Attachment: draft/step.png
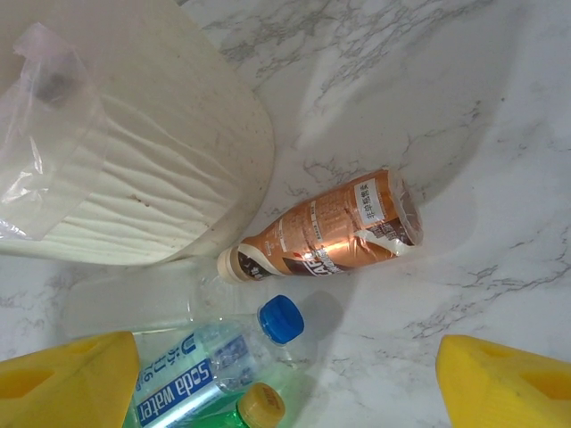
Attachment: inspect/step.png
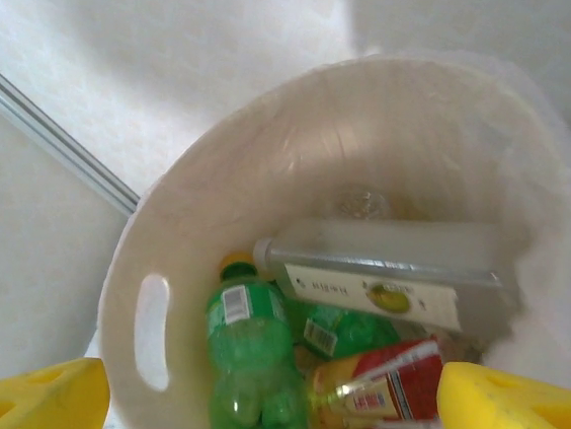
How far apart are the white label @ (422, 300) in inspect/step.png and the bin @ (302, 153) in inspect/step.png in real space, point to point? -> It comes to 16.0 cm.
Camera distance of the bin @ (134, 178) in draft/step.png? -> Roughly 21.5 cm.
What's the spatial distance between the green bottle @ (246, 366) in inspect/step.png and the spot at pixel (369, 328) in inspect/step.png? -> Close to 10.1 cm.
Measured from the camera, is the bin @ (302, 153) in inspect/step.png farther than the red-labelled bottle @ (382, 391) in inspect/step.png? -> yes
